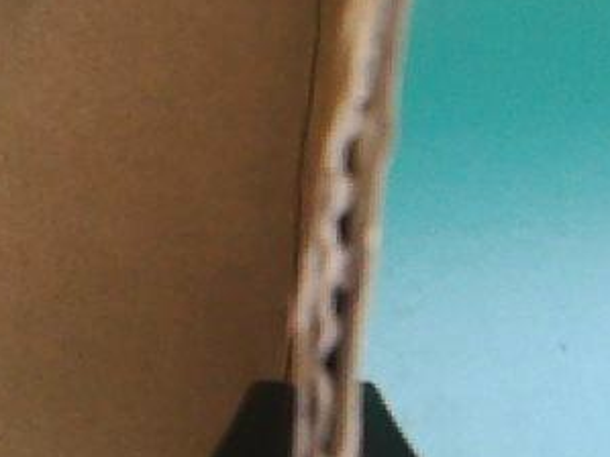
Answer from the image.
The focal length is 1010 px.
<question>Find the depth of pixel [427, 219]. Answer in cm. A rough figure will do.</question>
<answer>29 cm</answer>
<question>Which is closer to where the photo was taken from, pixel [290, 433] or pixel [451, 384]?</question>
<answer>pixel [290, 433]</answer>
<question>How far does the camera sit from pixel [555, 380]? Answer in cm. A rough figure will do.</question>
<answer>30 cm</answer>
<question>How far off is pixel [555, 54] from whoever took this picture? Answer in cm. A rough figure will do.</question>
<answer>31 cm</answer>
